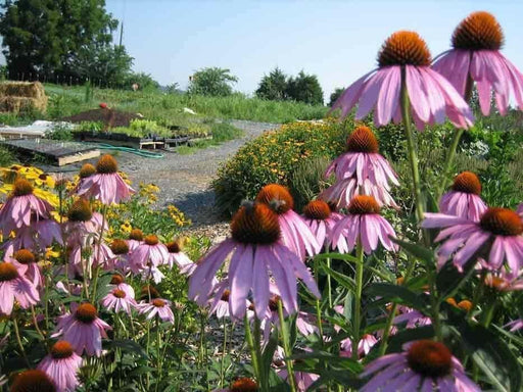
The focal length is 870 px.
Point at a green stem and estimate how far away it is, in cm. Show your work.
Location: (412, 148)
Opposite edges: (401, 70), (420, 219)
Size in the image = √((420 − 401)² + (219 − 70)²) = 150 px
Actual size ≈ 11.4 cm
Distance from the camera = focal length × actual size ÷ size in the image = 870 × 11.4 ÷ 150 = 66.1 cm
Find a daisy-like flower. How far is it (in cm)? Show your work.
Location: (416, 82)
Opposite edges: (359, 79), (464, 100)
Size in the image = √((464 − 359)² + (100 − 79)²) = 107 px
Actual size ≈ 8.2 cm
Distance from the camera = focal length × actual size ÷ size in the image = 870 × 8.2 ÷ 107 = 66.7 cm
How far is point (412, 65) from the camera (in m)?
0.670
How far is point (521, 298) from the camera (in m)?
0.666
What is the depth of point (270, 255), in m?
0.665
